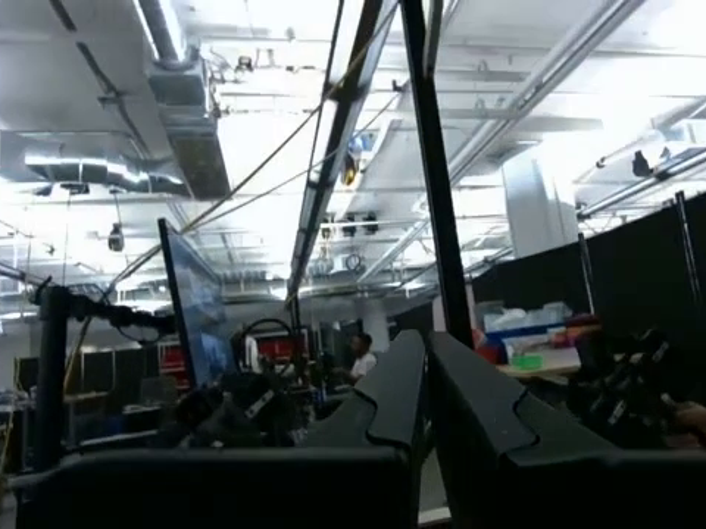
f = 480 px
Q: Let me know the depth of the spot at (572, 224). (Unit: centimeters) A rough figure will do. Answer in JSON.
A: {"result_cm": 319}
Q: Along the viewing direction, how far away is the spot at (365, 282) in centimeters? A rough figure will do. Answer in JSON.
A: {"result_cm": 427}
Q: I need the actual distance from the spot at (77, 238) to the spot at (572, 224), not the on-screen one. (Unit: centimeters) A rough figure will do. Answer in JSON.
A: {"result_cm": 375}
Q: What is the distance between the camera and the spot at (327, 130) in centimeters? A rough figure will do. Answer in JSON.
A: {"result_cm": 271}
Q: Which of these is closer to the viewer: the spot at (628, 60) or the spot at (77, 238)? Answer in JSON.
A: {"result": "spot at (628, 60)"}
